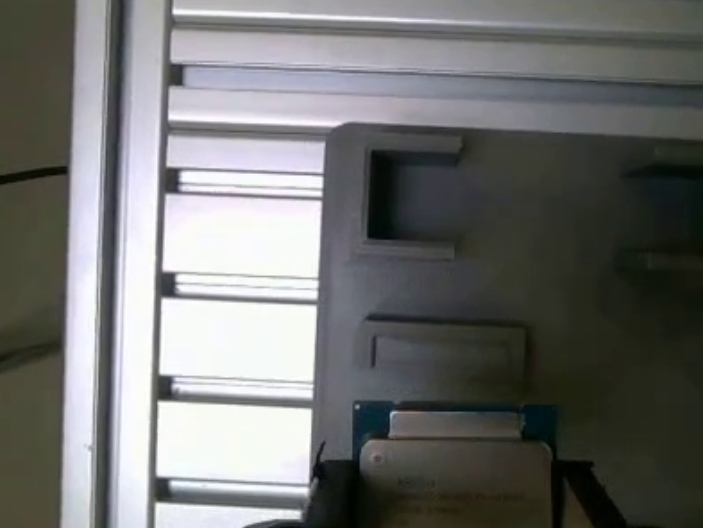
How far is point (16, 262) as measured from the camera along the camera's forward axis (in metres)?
1.17

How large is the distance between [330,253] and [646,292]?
11.7 centimetres

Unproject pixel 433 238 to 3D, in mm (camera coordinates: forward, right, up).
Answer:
(258, 30, 9)

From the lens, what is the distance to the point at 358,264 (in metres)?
0.26

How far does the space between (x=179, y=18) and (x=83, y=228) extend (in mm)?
87

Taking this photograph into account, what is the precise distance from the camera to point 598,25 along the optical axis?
258mm

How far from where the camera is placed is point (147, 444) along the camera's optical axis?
0.28 m

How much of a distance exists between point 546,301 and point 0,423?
1.14 meters

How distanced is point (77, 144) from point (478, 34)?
15.7cm

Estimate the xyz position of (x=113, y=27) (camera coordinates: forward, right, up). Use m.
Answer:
(0.274, -0.090, 0.089)

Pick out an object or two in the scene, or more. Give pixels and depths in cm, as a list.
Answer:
- cpu (455, 519): 15.1 cm

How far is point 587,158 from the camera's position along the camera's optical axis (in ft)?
0.83

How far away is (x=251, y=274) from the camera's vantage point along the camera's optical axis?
27.1cm

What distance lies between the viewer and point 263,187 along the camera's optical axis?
10.69 inches

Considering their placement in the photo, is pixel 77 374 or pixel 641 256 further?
pixel 77 374

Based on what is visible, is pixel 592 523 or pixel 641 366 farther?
pixel 641 366

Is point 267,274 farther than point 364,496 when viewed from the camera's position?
Yes

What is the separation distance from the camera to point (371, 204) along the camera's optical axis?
227mm
